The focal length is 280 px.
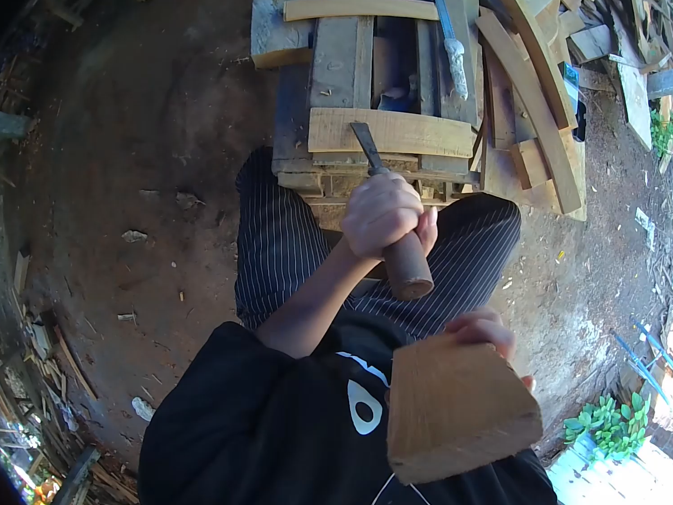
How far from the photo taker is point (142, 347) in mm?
1130

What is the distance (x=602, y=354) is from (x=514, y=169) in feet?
7.157

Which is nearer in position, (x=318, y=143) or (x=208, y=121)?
(x=318, y=143)

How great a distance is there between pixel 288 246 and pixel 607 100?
2280mm

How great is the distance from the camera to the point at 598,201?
1.067 meters

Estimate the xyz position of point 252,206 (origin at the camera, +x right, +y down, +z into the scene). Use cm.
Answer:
(-15.3, -8.3, 48.3)

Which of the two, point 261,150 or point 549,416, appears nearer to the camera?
point 261,150

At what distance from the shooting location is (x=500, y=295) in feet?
3.697

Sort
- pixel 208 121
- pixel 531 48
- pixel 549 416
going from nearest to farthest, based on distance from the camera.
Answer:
pixel 531 48 → pixel 208 121 → pixel 549 416

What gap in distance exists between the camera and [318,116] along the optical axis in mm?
351

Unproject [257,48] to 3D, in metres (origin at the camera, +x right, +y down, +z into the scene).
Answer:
(-0.140, -0.328, 0.345)

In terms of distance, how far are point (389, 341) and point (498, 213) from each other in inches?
13.29

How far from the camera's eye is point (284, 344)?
310 millimetres

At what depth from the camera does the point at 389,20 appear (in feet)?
1.241

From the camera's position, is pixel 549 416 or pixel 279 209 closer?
pixel 279 209

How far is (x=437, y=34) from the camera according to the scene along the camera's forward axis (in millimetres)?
335

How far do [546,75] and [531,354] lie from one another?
1.495 m

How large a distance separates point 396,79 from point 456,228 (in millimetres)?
303

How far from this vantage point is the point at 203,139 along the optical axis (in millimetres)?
986

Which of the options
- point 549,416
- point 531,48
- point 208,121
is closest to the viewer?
point 531,48

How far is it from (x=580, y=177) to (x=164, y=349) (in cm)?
169.6

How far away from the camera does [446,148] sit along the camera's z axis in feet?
1.193

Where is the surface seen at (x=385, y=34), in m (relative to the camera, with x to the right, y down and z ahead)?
(0.077, -0.403, 0.387)
